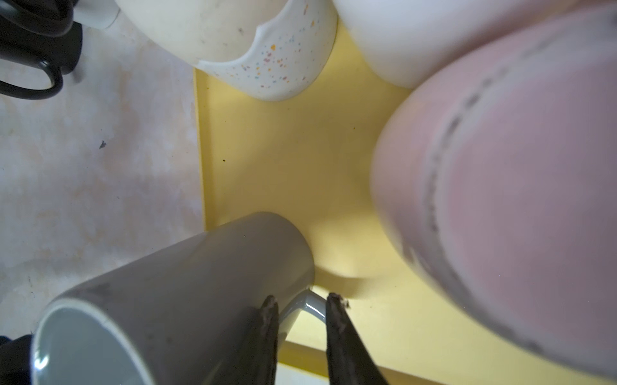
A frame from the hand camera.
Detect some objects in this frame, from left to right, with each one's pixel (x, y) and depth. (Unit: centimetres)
gray mug: [172, 314]; 6.8 cm
white cup: [266, 50]; 10.1 cm
white speckled cup: [287, 52]; 10.9 cm
yellow tray: [304, 158]; 15.5 cm

